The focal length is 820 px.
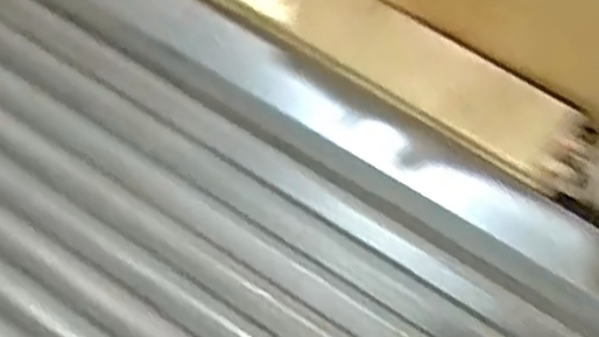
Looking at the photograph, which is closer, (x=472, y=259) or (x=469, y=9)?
(x=472, y=259)

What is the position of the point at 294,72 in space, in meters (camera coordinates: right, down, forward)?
(-0.003, -0.060, 0.522)

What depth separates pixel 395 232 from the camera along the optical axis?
47.2cm

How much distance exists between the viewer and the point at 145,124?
49.5 cm

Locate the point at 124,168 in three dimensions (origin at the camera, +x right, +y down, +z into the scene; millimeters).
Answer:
(-100, 0, 483)

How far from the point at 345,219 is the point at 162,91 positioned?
0.439ft

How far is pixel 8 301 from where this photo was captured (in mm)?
440

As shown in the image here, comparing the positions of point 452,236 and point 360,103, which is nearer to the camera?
point 452,236

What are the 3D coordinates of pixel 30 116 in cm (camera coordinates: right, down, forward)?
(-15.3, -3.0, 48.8)

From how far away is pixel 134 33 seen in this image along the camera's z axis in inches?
19.86

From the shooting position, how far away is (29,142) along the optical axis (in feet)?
1.59

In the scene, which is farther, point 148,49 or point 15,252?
point 148,49

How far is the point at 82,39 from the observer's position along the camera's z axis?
506mm

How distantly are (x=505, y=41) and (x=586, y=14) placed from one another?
51mm

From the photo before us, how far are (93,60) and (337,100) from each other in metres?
0.15

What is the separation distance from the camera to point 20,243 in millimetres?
459

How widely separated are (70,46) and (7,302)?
0.511 ft

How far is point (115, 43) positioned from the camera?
1.656 ft

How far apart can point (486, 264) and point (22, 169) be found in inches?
10.53

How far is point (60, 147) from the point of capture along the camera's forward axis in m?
0.48

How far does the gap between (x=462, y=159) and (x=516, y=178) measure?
0.115 feet
